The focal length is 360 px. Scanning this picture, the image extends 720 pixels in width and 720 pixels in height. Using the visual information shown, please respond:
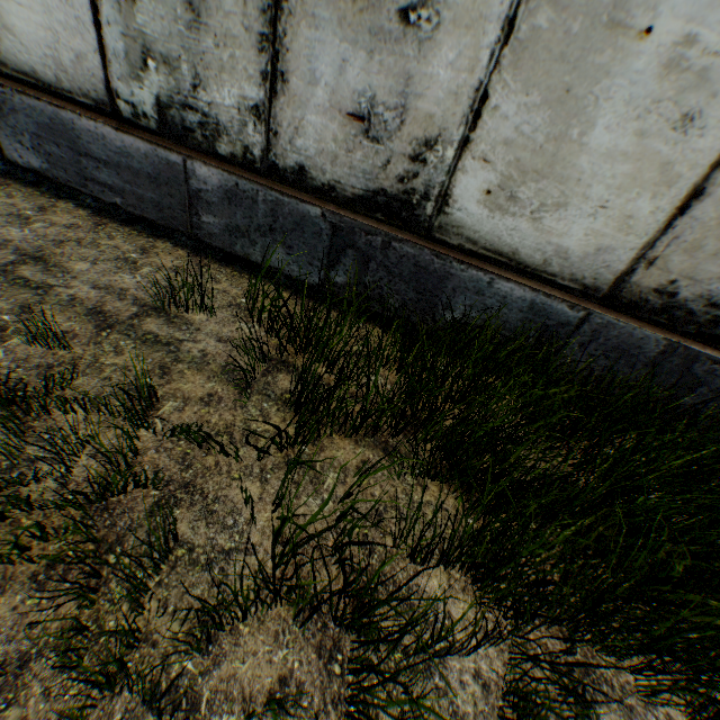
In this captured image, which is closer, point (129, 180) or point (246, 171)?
point (246, 171)

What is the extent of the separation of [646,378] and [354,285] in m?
2.16

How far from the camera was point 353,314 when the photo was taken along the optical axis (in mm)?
2691

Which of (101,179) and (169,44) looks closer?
(169,44)

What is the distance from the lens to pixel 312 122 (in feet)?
7.41

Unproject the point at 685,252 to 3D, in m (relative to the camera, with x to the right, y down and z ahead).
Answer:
(1.87, -0.62, 2.06)

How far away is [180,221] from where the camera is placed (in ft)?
9.76

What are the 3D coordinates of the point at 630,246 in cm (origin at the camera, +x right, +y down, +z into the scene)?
(160, -67, 213)

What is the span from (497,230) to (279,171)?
1536 mm

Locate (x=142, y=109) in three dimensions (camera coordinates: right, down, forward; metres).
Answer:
(-1.54, -1.77, 2.55)

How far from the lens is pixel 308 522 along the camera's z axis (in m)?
1.30

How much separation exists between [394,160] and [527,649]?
2.67 metres

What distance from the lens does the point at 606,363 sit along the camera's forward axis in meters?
2.57

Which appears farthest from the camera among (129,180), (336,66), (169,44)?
(129,180)

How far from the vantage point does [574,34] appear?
169 cm

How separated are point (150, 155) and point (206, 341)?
5.00 feet

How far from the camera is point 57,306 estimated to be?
7.75 ft

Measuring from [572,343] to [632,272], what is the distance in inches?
22.5

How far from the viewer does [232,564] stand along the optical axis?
1.56 metres

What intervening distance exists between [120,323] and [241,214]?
1167mm

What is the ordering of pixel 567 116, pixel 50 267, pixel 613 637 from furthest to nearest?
pixel 50 267, pixel 567 116, pixel 613 637

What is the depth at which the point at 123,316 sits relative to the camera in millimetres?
2436

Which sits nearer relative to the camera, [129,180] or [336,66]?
[336,66]
